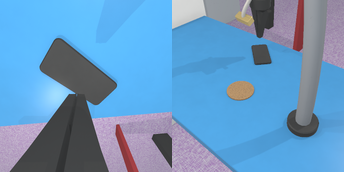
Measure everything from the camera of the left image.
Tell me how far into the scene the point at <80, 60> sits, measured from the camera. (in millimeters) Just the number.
159
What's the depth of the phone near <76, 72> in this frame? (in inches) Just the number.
6.7
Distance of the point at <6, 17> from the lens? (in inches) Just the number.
5.3
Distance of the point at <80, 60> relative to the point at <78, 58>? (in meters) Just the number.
0.005
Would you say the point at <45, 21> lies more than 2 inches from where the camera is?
yes
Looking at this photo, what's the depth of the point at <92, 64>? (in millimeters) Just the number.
164
